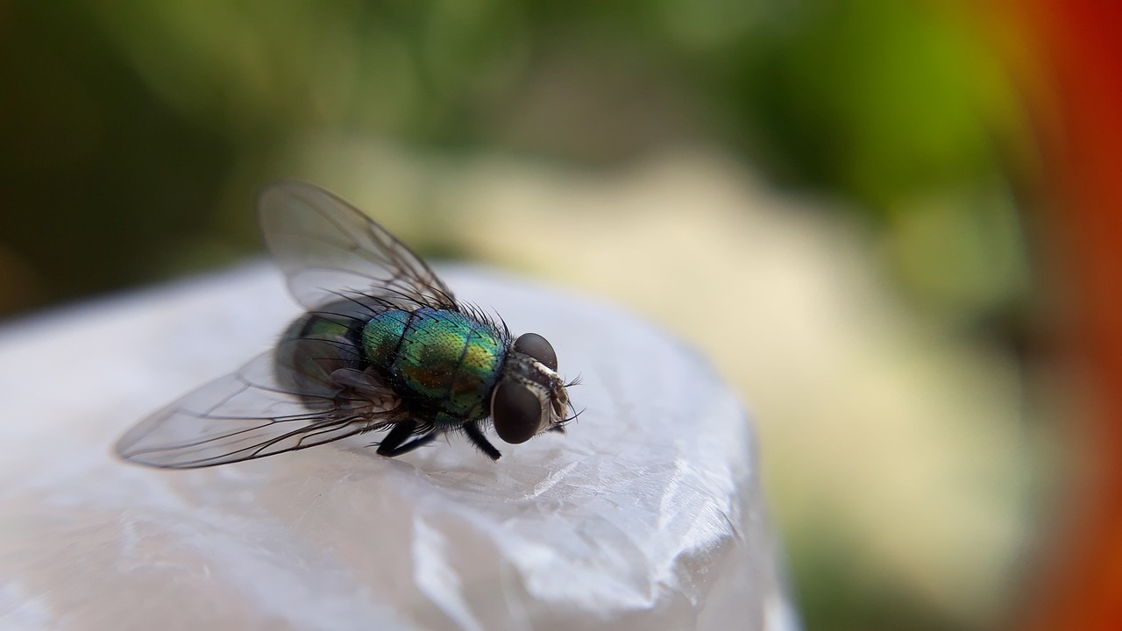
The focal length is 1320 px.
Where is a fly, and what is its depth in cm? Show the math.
Pixel: (359, 354)
Edge pixels: (117, 444), (544, 340)
Size in the image = sqrt((544 - 117)^2 + (444 - 340)^2) = 439 px
Physical size: about 1.1 cm
Distance from the camera = focal length * physical size / size in the image = 1320 * 1.1 / 439 = 3.3 cm
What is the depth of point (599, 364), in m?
0.036
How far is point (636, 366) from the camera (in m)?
0.036
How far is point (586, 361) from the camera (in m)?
0.037
